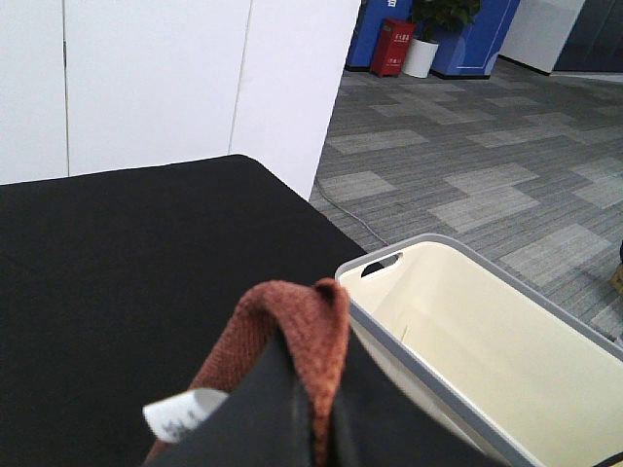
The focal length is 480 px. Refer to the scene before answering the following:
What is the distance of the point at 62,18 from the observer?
875mm

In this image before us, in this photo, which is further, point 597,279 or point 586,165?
point 586,165

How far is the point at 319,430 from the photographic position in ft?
0.26

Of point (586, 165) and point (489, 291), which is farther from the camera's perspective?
point (586, 165)

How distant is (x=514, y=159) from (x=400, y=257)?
3.52 meters

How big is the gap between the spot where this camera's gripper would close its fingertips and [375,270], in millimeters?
564

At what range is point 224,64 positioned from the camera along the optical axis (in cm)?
115.4

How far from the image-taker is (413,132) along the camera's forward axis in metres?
3.91

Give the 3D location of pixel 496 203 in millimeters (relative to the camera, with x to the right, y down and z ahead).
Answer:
(1194, -53, 3079)

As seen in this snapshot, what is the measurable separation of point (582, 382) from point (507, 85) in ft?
20.15

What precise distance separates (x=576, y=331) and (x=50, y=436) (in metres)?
0.65

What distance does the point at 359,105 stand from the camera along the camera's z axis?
13.932 feet

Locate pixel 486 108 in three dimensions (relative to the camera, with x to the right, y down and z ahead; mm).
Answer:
(1816, -1068, 4975)

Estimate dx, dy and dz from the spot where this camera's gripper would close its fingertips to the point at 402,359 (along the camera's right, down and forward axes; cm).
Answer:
(9.8, 12.4, 38.9)

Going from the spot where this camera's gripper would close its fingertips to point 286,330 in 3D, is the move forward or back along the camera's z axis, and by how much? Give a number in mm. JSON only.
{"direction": "back", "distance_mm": 23}

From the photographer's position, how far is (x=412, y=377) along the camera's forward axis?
50.5 cm

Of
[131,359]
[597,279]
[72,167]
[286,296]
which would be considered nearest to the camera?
[286,296]

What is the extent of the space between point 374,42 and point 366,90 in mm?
783

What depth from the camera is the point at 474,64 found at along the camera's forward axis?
19.239 ft

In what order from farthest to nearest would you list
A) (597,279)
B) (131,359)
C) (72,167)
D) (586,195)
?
1. (586,195)
2. (597,279)
3. (72,167)
4. (131,359)

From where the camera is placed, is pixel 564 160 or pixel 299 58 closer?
pixel 299 58

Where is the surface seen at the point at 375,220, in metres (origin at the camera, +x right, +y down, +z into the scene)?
(0.354, 0.045, 2.598)

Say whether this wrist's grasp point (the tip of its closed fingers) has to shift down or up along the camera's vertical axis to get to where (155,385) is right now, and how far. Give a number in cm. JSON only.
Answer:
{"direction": "down", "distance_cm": 19.7}

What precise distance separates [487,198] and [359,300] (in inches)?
105.78

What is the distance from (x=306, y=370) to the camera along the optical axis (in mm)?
85

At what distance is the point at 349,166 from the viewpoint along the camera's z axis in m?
3.12

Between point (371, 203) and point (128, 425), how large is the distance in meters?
2.26
